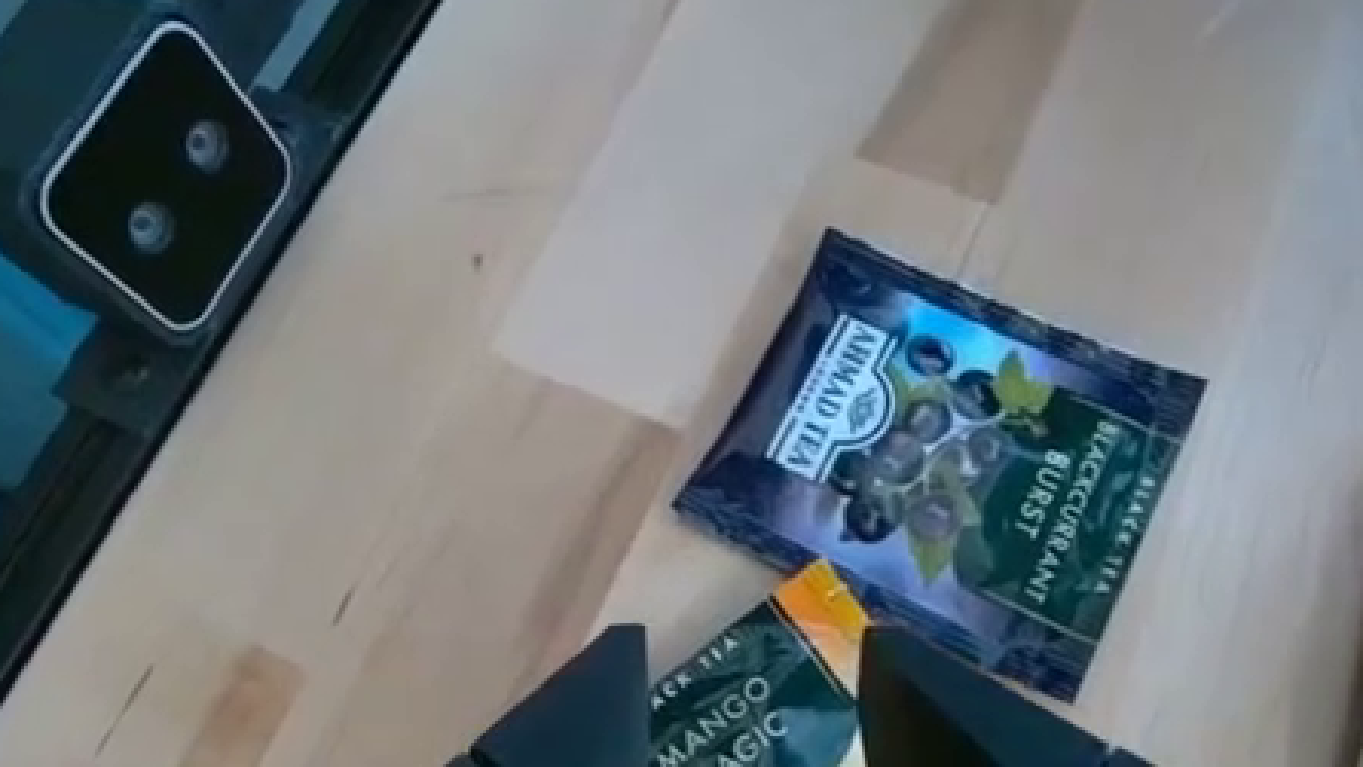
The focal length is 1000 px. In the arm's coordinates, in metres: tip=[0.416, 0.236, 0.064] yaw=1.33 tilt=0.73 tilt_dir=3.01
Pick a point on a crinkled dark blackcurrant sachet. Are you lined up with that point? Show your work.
Crinkled dark blackcurrant sachet: pixel (945, 450)
Spot straight below the gripper: (779, 735)
Gap right in the image ≈ 0.031 m
Gap up in the image ≈ 0.049 m
Image right, in the arm's axes = (cos(yaw), sin(yaw)) = (cos(1.33), sin(1.33)) = (0.238, 0.971)
Image up, in the arm's axes = (-sin(yaw), cos(yaw)) = (-0.971, 0.238)
Move = gap right × image right + gap up × image up = 0.031 × (0.238, 0.971) + 0.049 × (-0.971, 0.238) = (-0.040, 0.042) m
Goal = tip + move = (0.416, 0.236) + (-0.040, 0.042) = (0.376, 0.278) m
Distance to move = √((-0.040)² + 0.042²) = 0.058 m
Lined up (within 0.02 m)? 0.058 ≥ 0.02, so no
